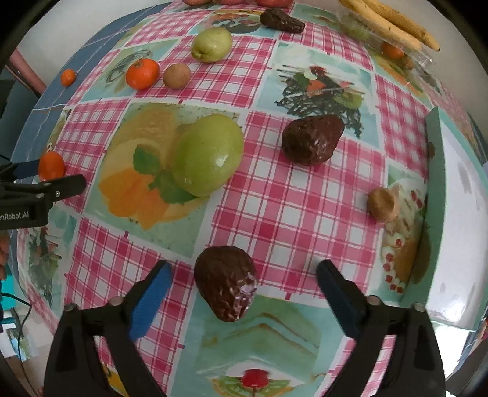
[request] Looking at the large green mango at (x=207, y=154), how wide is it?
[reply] 1.9 in.
